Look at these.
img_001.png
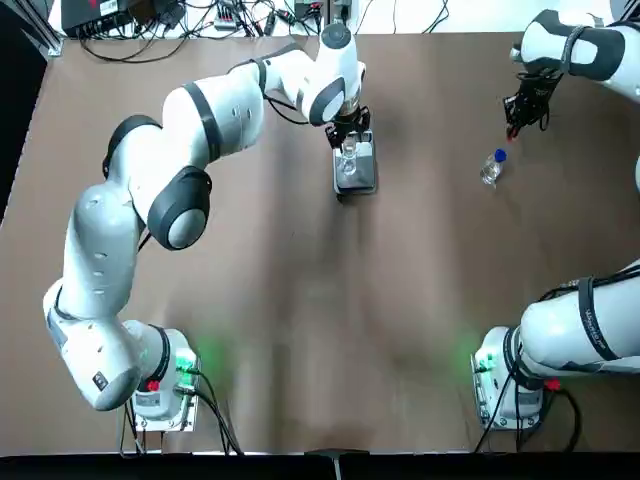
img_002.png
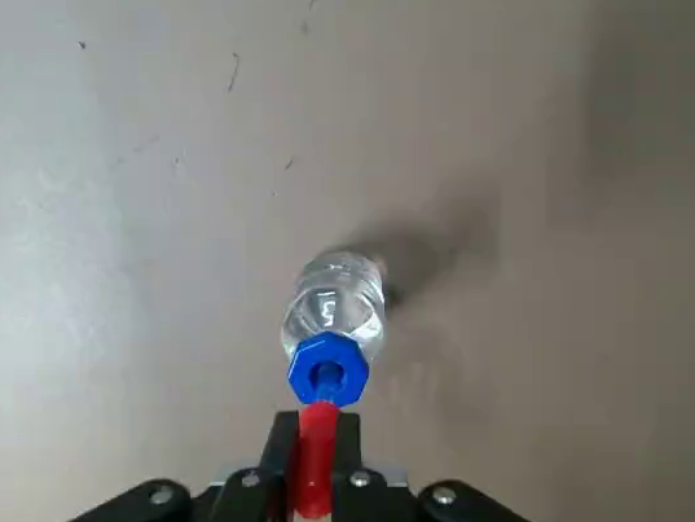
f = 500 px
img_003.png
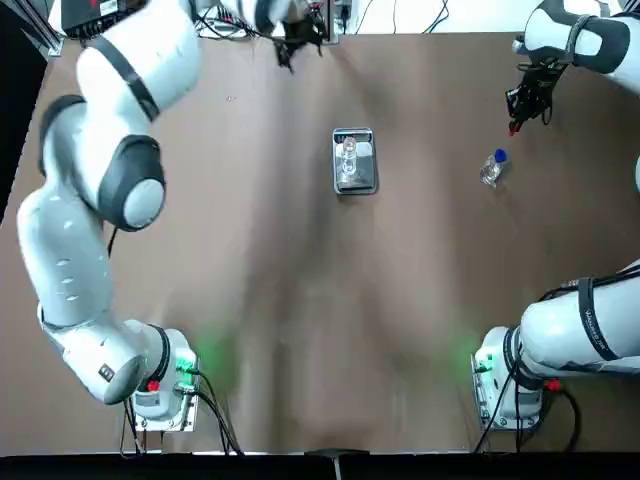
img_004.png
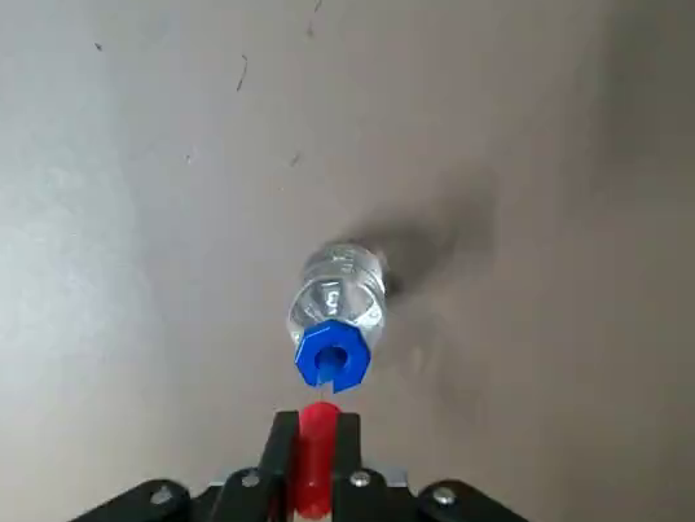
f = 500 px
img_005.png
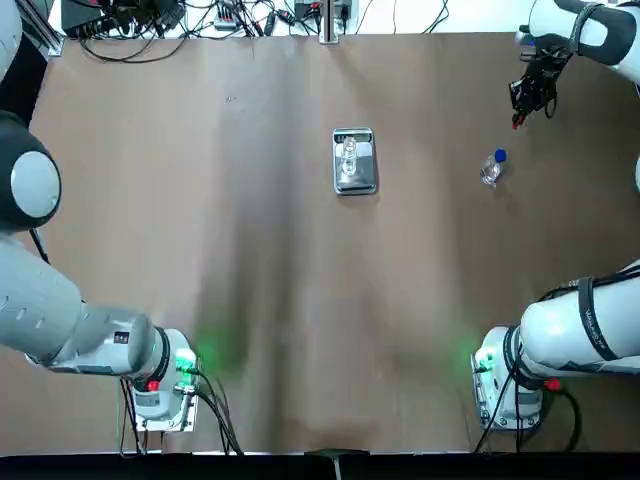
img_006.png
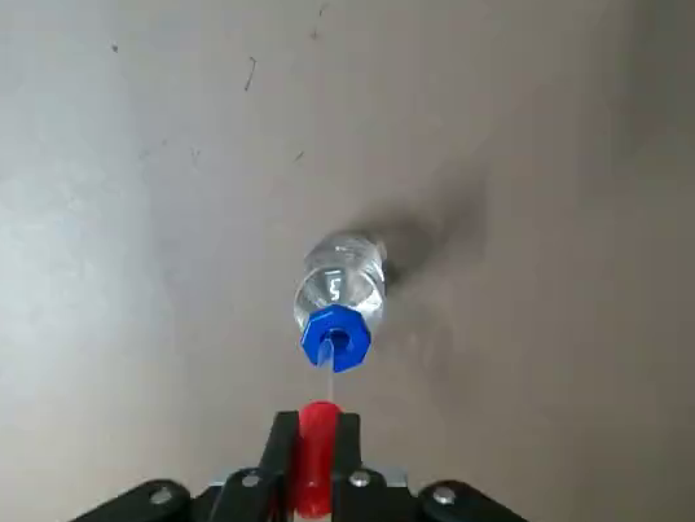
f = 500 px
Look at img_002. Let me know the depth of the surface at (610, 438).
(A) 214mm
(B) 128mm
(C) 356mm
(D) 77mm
(C)
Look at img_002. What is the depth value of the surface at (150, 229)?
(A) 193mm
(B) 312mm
(B)
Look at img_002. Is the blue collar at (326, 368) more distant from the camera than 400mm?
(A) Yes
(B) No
(B)
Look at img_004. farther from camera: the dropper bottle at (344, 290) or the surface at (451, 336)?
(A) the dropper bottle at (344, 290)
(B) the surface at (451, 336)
(B)
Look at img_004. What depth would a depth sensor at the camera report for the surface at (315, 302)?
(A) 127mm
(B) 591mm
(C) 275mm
(C)
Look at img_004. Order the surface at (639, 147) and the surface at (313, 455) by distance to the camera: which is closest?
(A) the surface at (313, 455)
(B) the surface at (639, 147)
(A)
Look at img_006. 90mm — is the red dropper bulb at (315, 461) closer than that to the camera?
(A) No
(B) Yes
(A)
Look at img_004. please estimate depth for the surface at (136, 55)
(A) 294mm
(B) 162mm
(A)
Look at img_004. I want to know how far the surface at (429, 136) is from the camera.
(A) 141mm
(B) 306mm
(B)
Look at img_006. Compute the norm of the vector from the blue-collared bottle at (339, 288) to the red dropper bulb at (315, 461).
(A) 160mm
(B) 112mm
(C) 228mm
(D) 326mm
(A)
